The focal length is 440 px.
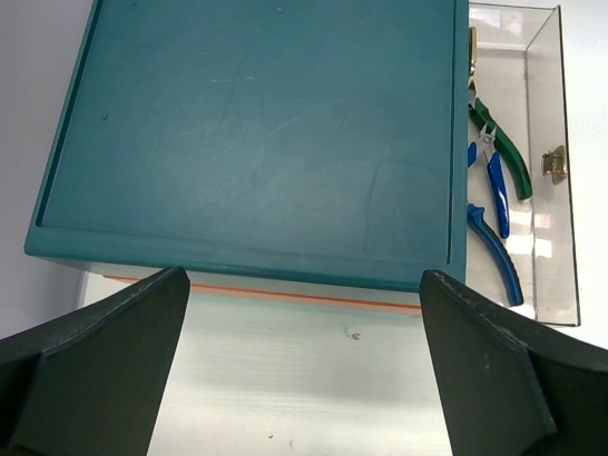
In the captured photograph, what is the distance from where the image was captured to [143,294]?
0.378 feet

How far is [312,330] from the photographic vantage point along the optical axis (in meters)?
0.432

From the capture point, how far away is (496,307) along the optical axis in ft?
0.344

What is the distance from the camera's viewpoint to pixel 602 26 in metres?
0.493

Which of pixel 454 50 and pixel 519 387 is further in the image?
pixel 454 50

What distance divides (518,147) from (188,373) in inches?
16.44

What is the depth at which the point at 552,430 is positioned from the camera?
0.067m

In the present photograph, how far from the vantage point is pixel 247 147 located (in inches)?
9.15

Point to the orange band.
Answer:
[332, 300]

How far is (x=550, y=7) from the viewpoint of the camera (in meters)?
0.506

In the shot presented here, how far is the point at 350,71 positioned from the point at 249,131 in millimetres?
65

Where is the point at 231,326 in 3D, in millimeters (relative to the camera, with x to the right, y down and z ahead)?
(-73, 99, 440)

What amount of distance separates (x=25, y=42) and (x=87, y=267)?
298 mm

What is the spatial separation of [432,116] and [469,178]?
0.253 meters

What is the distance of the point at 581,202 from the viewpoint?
44.2 cm

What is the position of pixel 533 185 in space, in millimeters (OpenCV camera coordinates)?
(243, -45, 450)

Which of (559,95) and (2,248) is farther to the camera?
(559,95)

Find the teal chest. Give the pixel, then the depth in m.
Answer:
[256, 110], 0.238 m

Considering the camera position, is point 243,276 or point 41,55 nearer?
point 243,276

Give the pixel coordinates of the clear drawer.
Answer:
(551,66)
